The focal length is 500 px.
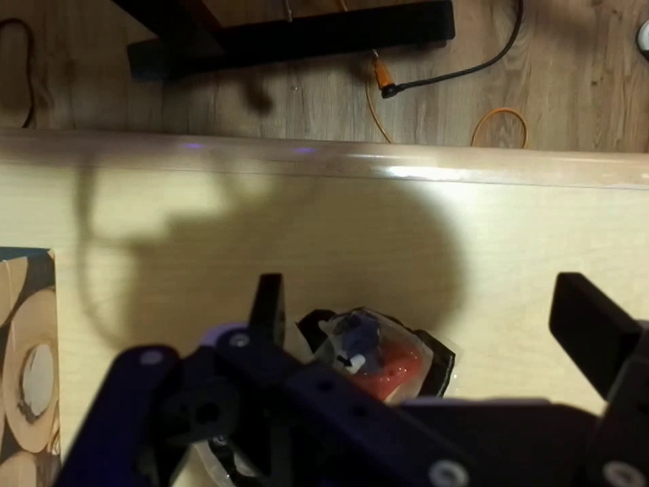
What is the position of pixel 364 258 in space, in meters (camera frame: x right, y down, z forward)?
(0.029, 0.011, 0.356)

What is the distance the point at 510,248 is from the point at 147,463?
12.42 inches

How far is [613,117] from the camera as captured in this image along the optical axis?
3.684 feet

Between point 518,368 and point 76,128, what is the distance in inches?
44.35

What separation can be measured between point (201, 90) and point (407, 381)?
3.229 ft

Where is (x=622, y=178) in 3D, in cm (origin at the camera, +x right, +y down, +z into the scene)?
(20.6, -4.5, 34.3)

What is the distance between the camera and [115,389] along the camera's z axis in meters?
0.10

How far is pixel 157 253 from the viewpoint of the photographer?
1.181 feet

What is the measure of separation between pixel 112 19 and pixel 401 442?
50.45 inches

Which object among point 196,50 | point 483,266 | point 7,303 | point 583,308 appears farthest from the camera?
point 196,50

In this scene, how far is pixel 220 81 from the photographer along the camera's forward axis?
113.7 centimetres

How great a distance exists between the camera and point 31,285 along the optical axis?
1.091ft

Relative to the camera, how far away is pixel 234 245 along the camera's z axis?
0.36 m

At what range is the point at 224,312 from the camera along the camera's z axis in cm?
36.4

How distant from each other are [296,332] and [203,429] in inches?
9.73

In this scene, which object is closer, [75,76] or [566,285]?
[566,285]

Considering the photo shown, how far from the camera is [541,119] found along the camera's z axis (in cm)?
112.7

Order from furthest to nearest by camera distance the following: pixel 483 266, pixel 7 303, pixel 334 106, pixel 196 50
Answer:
pixel 334 106 > pixel 196 50 > pixel 483 266 > pixel 7 303

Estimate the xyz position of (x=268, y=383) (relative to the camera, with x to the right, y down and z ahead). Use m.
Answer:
(-0.011, 0.027, 0.095)

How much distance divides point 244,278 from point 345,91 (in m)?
0.86

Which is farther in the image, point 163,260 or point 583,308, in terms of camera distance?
point 163,260

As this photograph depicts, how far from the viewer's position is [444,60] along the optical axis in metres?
1.12

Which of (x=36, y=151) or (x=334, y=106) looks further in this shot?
(x=334, y=106)
